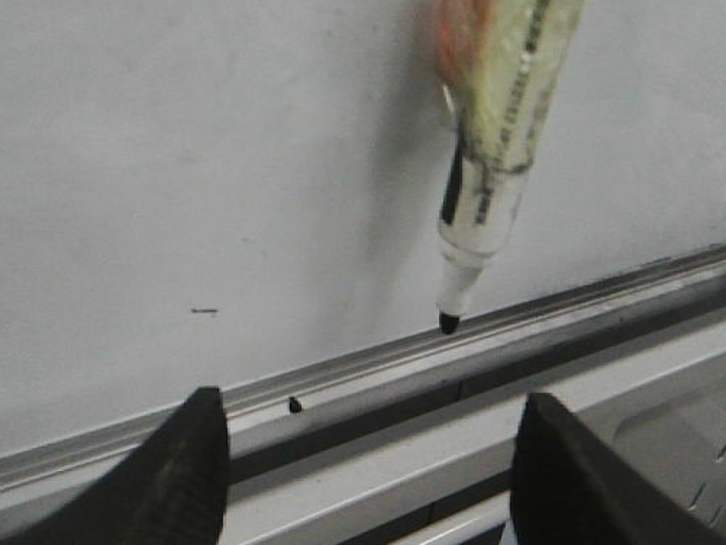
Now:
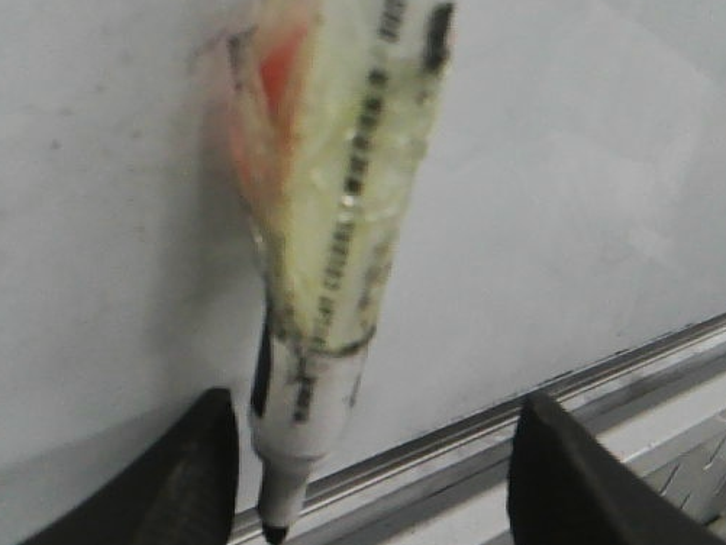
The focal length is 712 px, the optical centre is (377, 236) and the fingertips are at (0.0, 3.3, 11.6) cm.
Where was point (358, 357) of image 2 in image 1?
[522, 177]
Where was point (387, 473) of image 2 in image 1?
[516, 324]
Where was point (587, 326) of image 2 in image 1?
[685, 216]
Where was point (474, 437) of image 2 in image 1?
[586, 304]
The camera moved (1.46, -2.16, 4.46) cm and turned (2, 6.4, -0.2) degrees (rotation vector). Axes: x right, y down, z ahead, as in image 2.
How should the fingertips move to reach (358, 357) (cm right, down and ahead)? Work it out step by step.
In image 1: (522, 177)
Lens distortion: small
Corrected for the turn = (522, 177) rotated by (-2, -6.4, 0.2) degrees = (441, 203)
Disparity in y = 203 − 357 = -154 px
Pixels from centre = 203 − 236 = -33 px
Depth = (focal length × move down − pixels from centre × move ahead) / disparity = (712 × (-2.16) − (-33) × 4.46) / (-154) = (-1537.92 − (-147.18)) / (-154) = -1390.74 / (-154) = 9.0 cm
Right of the camera = (x − centre x) × depth / focal length = (358 − 377) × 9.0 / 712 = -0.2 cm
Down from the camera = (y − centre y) × depth / focal length = (357 − 236) × 9.0 / 712 = 1.5 cm
From the fingertips = (right, down, depth) − fingertips = (-0.2, 1.5, 9.0) − (0.0, 3.3, 11.6) = (-0.2, -1.8, -2.6) cm
Would the fingertips close on that exact spot? no
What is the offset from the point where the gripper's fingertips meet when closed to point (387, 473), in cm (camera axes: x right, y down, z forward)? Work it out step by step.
In image 1: (516, 324)
Lens distortion: small
Corrected for the turn = (516, 324) rotated by (-2, -6.4, 0.2) degrees = (435, 348)
Disparity in y = 348 − 473 = -125 px
Pixels from centre = 348 − 236 = 112 px
Depth = (focal length × move down − pixels from centre × move ahead) / disparity = (712 × (-2.16) − 112 × 4.46) / (-125) = (-1537.92 − 499.52) / (-125) = -2037.44 / (-125) = 16.3 cm
Right of the camera = (x − centre x) × depth / focal length = (387 − 377) × 16.3 / 712 = 0.2 cm
Down from the camera = (y − centre y) × depth / focal length = (473 − 236) × 16.3 / 712 = 5.4 cm
From the fingertips = (right, down, depth) − fingertips = (0.2, 5.4, 16.3) − (0.0, 3.3, 11.6) = (0.2, 2.1, 4.7) cm
Would the fingertips close on that exact spot? no
